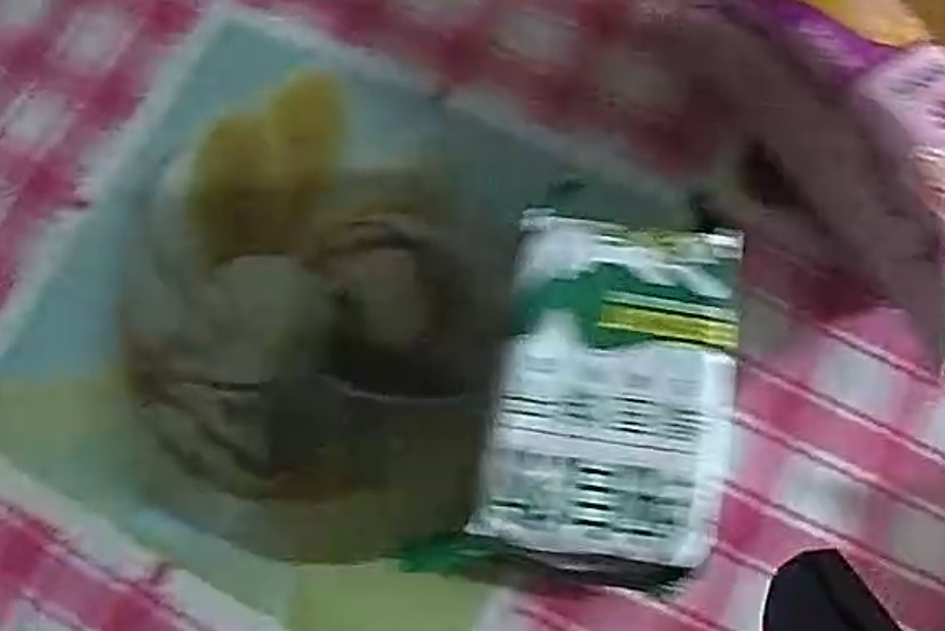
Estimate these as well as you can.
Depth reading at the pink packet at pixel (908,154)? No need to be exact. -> 173 millimeters
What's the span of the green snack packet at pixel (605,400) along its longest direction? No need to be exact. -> 64 millimeters
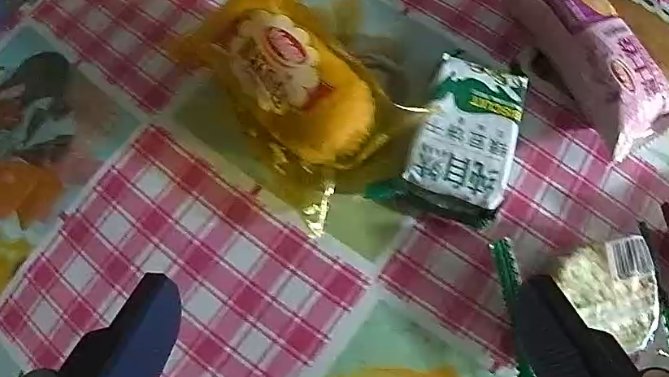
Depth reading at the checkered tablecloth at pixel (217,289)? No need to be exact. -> 190 millimeters
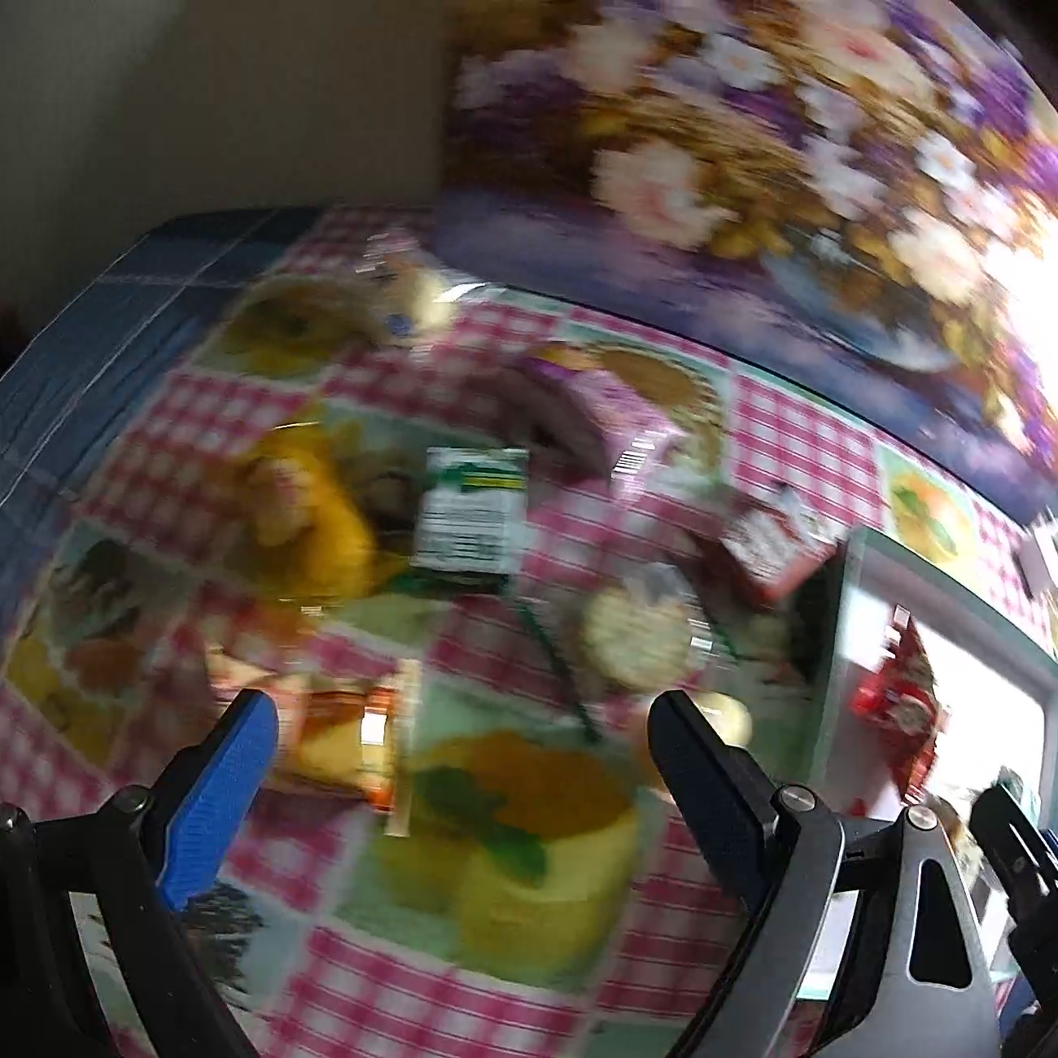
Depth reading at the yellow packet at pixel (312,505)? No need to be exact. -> 195 millimeters
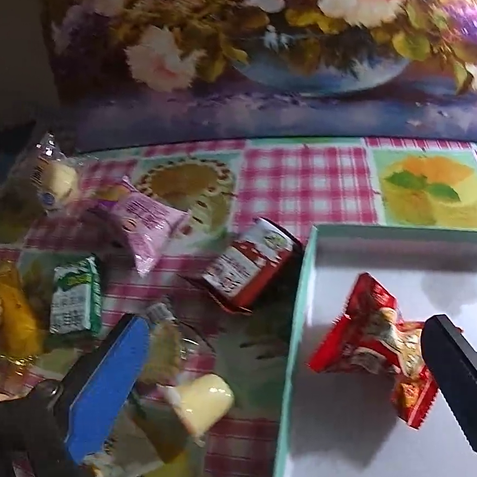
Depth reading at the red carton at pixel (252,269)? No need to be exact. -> 231 millimeters
